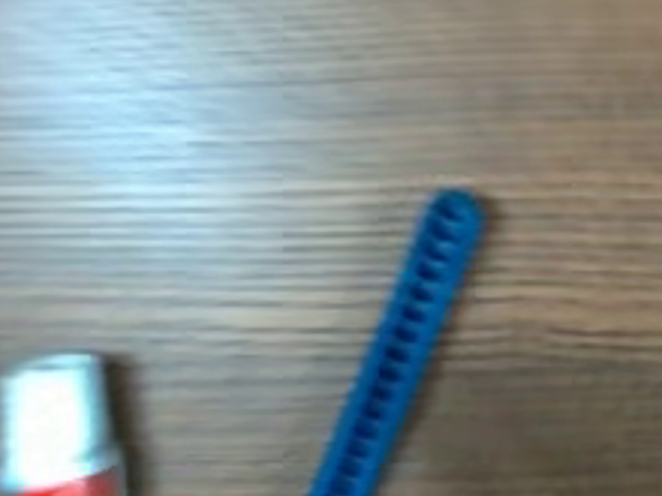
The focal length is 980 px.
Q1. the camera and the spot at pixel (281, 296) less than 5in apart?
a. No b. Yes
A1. a. No

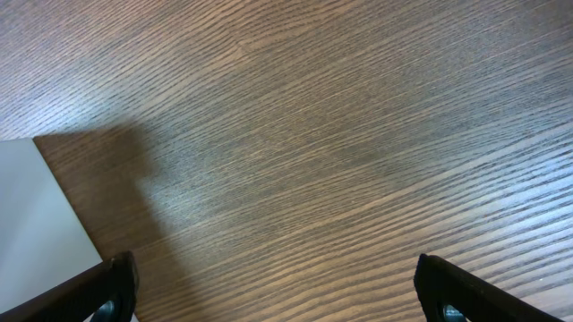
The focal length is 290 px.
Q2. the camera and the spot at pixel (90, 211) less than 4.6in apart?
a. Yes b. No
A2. b. No

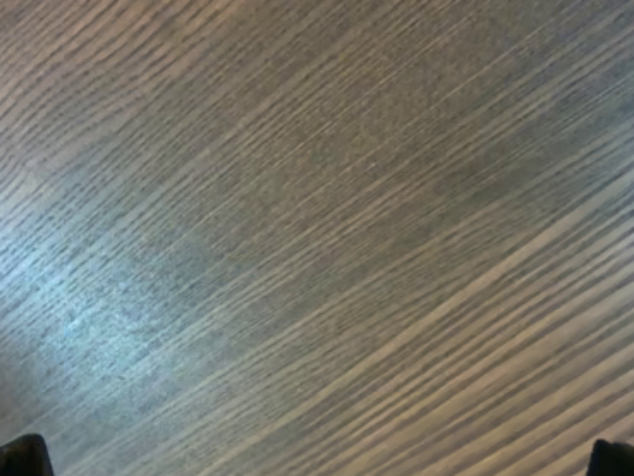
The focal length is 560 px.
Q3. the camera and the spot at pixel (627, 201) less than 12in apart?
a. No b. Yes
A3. b. Yes

